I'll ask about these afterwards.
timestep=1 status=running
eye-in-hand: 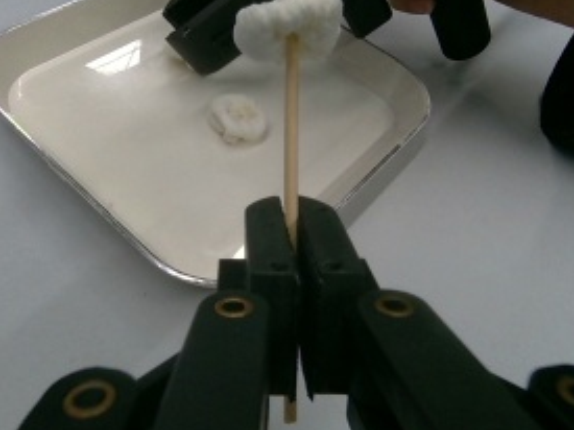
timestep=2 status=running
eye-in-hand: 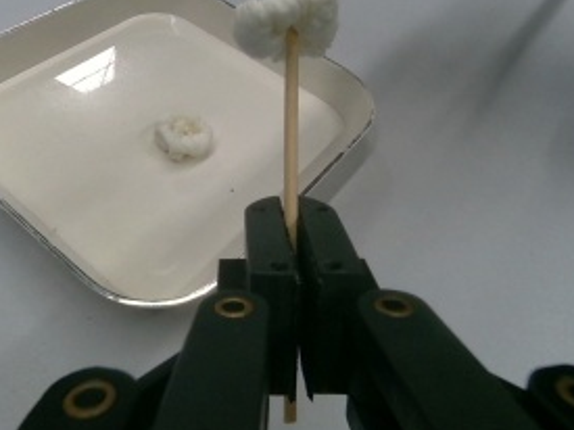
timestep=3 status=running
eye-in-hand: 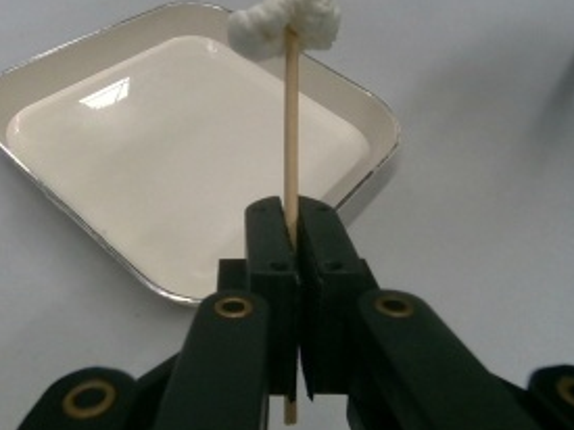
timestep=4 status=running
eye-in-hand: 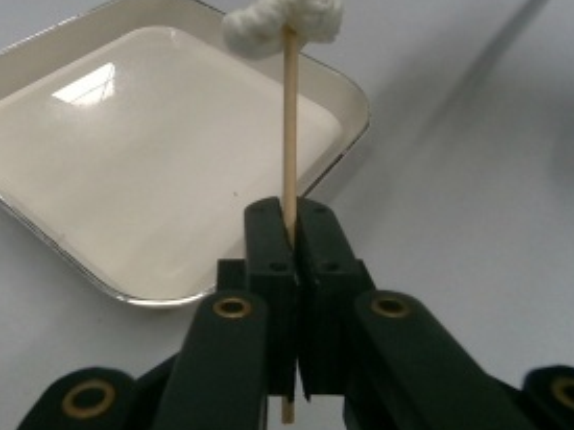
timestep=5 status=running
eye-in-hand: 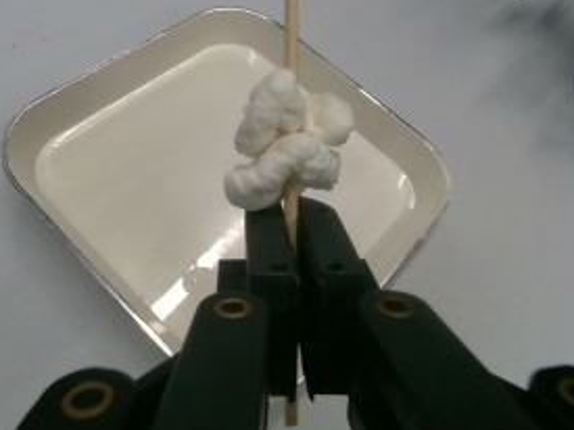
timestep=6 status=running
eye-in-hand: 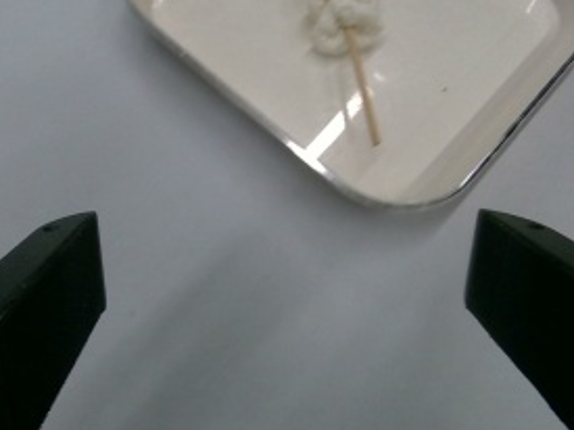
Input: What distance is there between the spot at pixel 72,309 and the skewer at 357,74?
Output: That's roughly 14.0 centimetres.
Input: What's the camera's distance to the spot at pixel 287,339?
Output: I'd say 14.4 centimetres.
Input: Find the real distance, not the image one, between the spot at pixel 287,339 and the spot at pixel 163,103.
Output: Somewhere around 9.6 centimetres.
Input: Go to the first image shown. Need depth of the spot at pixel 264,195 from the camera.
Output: It's 17.7 centimetres away.
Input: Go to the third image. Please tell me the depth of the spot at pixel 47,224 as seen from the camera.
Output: Somewhere near 16.7 centimetres.
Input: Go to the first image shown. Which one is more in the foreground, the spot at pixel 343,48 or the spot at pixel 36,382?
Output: The spot at pixel 36,382 sits closer.
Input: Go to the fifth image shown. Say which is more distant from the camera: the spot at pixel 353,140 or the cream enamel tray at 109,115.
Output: The farther one is the spot at pixel 353,140.
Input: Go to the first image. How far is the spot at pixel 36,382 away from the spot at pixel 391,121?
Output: About 17.6 centimetres.
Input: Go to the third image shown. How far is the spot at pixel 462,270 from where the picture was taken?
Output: About 20.1 centimetres.
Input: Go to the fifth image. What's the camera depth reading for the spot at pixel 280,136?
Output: Roughly 8.7 centimetres from the viewpoint.
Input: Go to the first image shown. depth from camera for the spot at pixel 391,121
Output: It's roughly 21.5 centimetres from the lens.
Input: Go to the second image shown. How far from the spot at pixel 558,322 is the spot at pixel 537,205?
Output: It's about 5.7 centimetres.
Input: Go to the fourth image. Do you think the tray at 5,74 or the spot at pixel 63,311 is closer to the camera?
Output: The spot at pixel 63,311, I think.
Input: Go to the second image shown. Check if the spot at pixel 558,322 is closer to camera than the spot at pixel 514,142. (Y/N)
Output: Y
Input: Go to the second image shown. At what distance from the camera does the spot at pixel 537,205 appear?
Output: Approximately 21.5 centimetres.
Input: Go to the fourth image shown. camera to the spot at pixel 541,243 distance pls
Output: Depth: 20.4 centimetres.
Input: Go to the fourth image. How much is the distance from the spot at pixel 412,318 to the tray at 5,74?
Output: Somewhere around 20.7 centimetres.
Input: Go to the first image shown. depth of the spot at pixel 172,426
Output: 4.8 centimetres.
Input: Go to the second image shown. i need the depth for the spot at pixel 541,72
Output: 28.0 centimetres, roughly.
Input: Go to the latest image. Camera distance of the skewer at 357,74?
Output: It's roughly 18.0 centimetres from the lens.
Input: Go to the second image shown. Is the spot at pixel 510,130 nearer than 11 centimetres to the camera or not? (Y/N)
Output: N
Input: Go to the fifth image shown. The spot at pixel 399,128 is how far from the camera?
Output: 22.1 centimetres or so.
